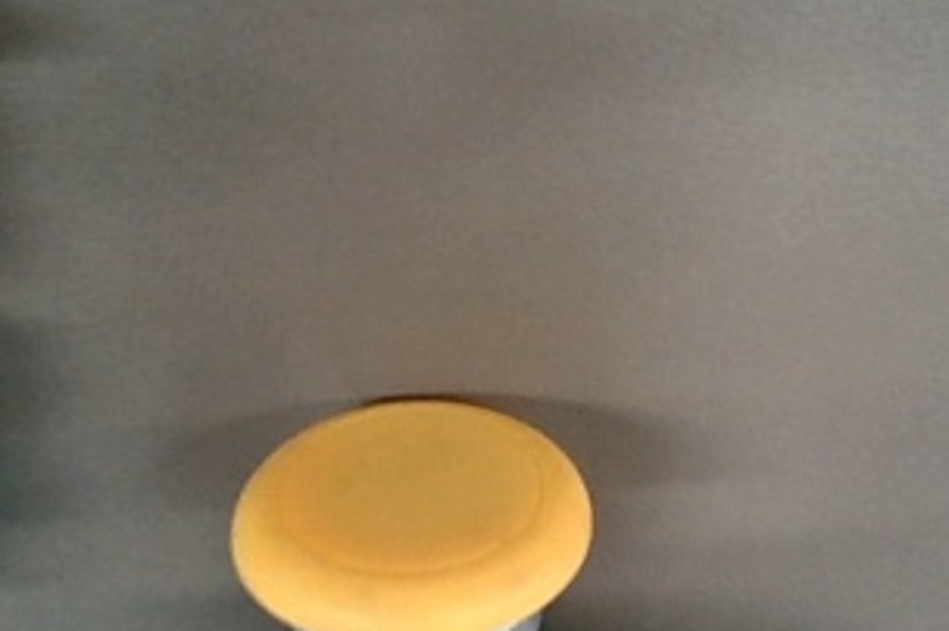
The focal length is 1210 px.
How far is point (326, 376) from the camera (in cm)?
14.6
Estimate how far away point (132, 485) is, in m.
0.15
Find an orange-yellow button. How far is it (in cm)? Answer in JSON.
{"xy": [410, 529], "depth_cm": 12.8}
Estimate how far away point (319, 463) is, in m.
0.14
